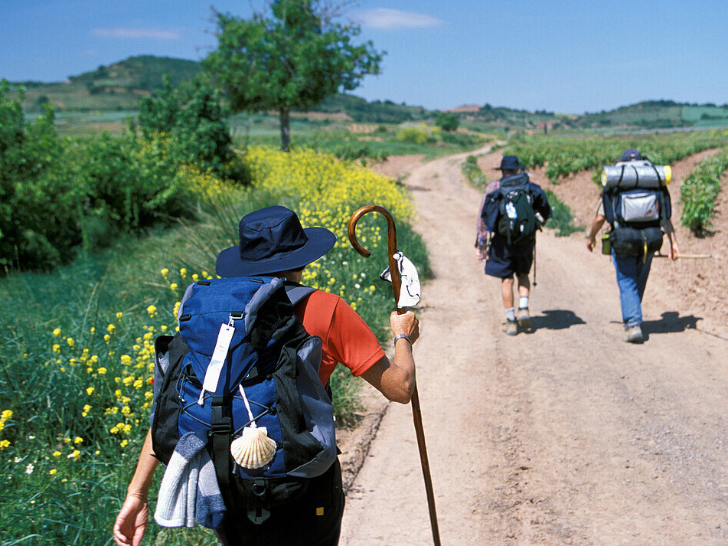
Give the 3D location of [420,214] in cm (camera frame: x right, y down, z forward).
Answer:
(143, -149, 1513)

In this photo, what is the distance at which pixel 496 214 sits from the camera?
20.0 ft

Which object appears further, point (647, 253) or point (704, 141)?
point (704, 141)

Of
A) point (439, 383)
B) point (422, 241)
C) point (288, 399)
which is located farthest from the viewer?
point (422, 241)

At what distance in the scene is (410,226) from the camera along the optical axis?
34.5 ft

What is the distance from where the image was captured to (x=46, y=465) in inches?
131

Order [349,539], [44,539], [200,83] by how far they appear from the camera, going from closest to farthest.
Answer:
1. [44,539]
2. [349,539]
3. [200,83]

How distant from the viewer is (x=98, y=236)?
11.1 meters

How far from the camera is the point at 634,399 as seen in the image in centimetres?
467

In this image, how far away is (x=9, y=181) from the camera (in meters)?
9.23

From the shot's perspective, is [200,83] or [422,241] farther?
[200,83]

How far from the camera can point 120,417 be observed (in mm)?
3894

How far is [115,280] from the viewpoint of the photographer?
24.8 ft

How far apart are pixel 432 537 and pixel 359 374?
5.68ft

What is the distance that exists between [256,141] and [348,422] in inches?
1328

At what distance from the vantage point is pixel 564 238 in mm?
11649

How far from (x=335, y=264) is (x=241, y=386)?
17.5 ft

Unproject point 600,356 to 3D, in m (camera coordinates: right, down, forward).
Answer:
(2.22, 0.78, 5.61)

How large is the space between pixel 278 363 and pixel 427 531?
2.05 meters

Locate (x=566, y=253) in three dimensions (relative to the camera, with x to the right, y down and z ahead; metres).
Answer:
(3.49, -0.33, 10.26)

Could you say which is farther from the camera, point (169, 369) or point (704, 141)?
point (704, 141)

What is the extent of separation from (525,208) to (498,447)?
2.74m

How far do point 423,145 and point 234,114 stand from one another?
3775 cm
